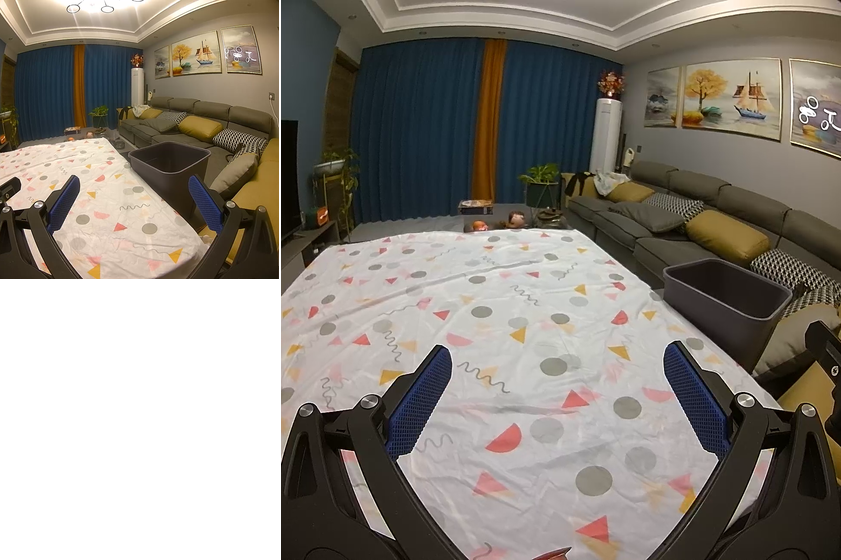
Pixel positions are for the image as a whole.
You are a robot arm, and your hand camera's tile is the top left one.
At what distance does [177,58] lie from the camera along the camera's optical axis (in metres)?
2.340

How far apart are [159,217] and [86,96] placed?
3.428 m

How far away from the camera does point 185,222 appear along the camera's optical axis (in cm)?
23.9

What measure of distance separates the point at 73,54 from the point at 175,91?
2.717 meters

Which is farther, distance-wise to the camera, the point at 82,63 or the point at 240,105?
the point at 82,63

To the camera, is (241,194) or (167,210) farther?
(241,194)

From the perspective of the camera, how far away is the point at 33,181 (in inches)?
13.12

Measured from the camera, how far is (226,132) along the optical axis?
1.323m

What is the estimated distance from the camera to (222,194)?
0.479m

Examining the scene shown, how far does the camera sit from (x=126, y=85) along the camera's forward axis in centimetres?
352.9

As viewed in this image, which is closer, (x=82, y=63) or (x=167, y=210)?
(x=167, y=210)

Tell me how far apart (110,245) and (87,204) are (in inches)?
5.21

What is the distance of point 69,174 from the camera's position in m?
0.412

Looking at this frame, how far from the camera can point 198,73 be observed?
200.3 centimetres

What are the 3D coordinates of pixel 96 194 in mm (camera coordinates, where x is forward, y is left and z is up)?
(331, 119, -151)

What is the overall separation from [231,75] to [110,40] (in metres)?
2.872

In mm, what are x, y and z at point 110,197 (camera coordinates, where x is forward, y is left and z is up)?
(320, 75, -154)
